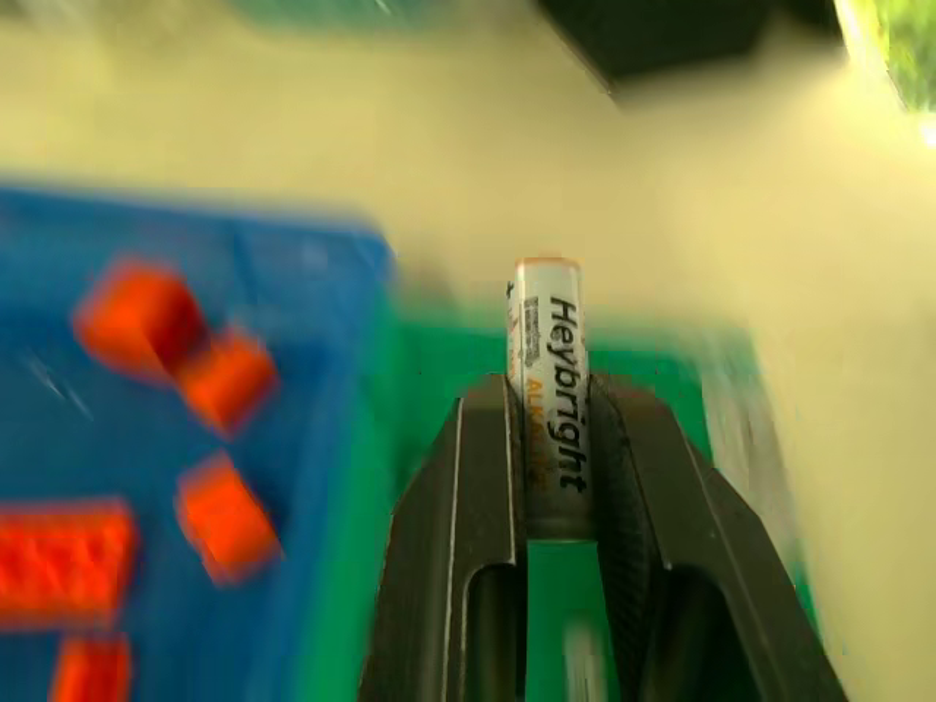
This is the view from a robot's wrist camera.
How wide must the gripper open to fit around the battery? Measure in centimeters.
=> About 1.0 cm.
